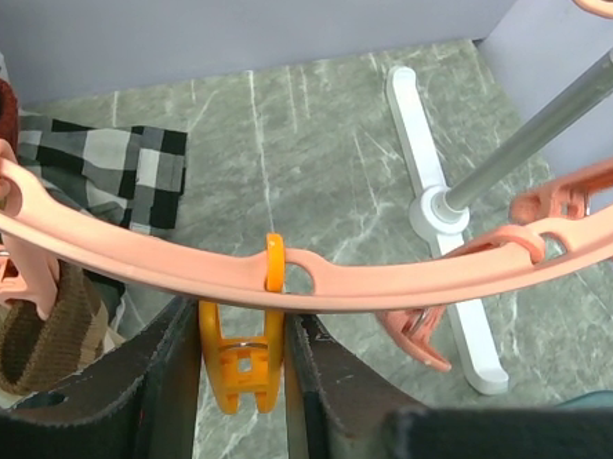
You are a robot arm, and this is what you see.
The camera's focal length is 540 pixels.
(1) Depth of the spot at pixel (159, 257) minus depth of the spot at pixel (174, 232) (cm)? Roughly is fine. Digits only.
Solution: -39
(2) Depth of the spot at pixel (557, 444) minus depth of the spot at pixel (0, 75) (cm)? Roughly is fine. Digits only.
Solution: -37
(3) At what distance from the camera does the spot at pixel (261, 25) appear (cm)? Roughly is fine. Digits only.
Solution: 55
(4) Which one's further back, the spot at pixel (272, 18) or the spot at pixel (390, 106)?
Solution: spot at pixel (390, 106)
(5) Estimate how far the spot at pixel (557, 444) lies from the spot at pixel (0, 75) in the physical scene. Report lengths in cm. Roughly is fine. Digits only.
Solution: 47
